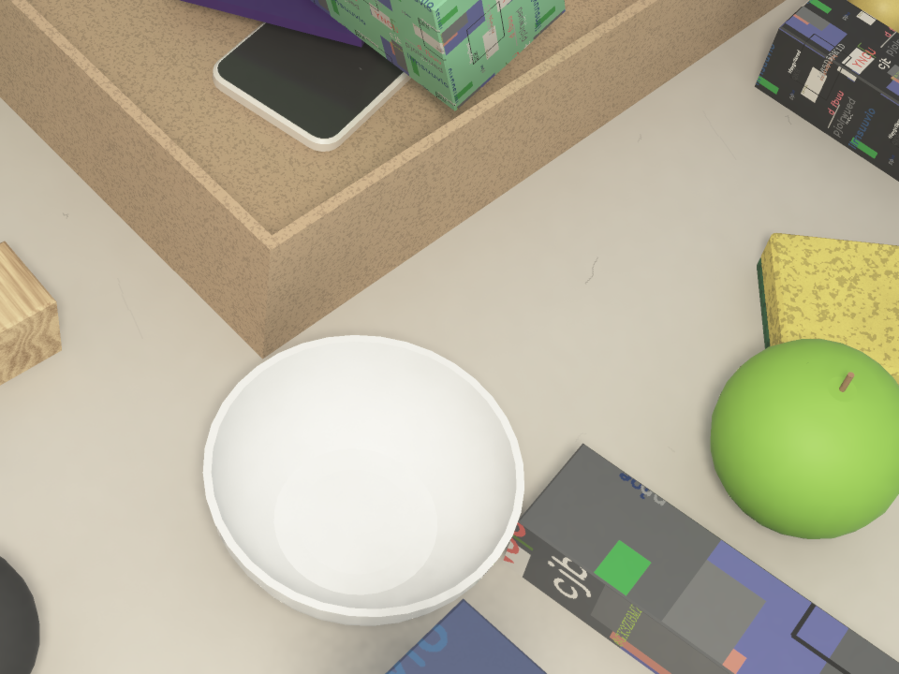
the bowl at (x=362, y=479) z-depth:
643 millimetres
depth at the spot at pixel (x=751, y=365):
636 millimetres
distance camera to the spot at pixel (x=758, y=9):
820 millimetres
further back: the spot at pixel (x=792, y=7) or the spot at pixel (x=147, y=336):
The spot at pixel (x=792, y=7)
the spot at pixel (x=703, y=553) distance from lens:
608 millimetres
